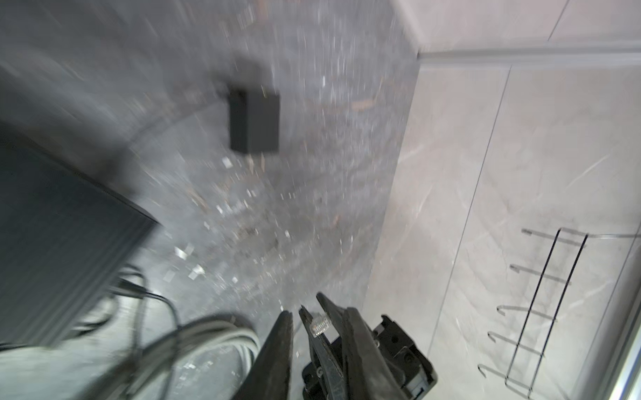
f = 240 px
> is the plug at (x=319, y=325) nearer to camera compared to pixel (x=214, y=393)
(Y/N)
Y
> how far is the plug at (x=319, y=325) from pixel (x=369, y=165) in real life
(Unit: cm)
32.8
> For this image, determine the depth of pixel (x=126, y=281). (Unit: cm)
15.6
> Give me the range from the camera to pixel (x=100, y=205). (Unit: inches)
4.4
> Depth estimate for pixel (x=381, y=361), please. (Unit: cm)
6.8
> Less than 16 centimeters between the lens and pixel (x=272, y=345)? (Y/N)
Y
